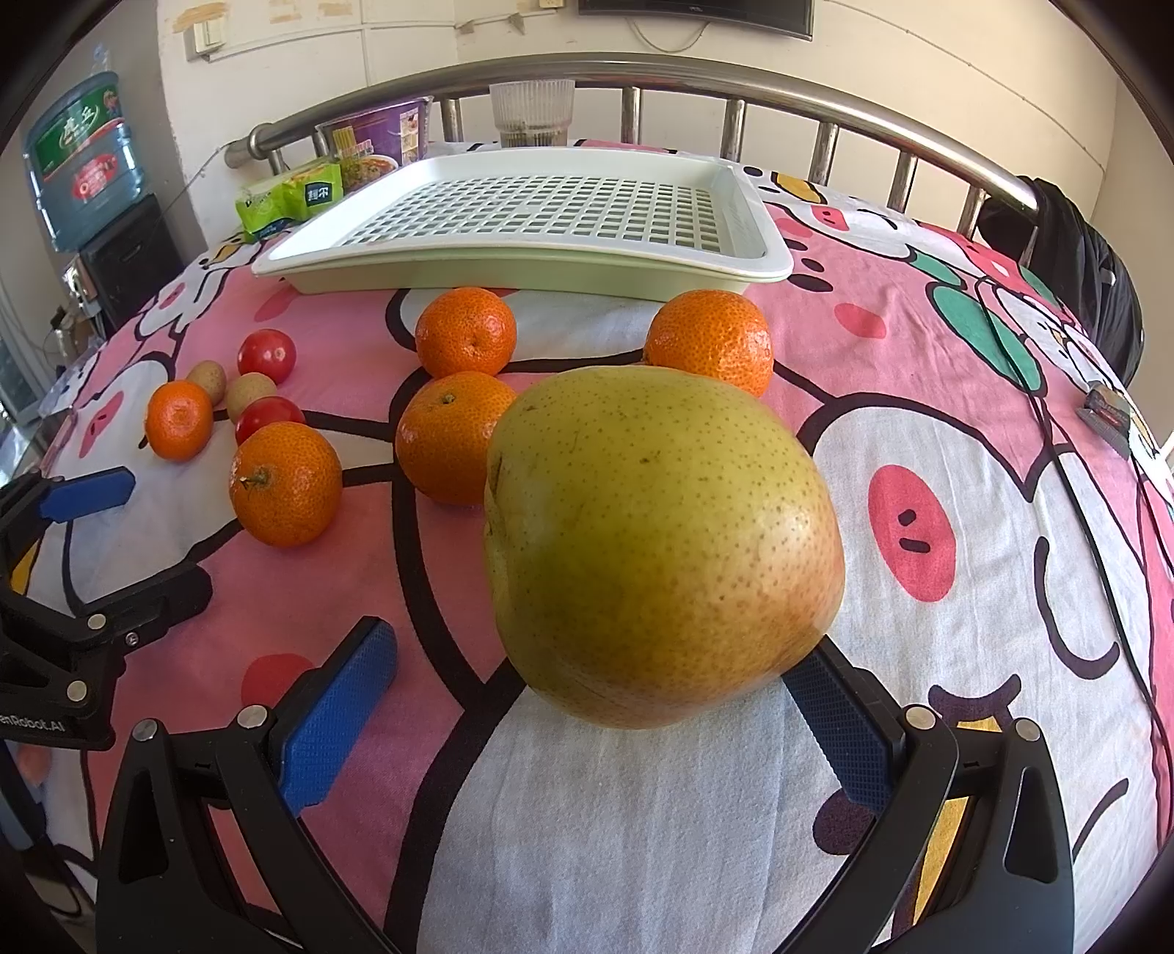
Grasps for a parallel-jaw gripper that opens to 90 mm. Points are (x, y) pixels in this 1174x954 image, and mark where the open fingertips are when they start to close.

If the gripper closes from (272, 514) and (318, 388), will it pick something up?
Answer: No

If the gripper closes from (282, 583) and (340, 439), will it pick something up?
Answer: Yes

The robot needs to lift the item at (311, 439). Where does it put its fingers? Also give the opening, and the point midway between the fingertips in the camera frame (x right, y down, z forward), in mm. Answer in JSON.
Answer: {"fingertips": [[236, 564], [365, 444]], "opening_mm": 62, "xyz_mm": [-94, 4, 128]}

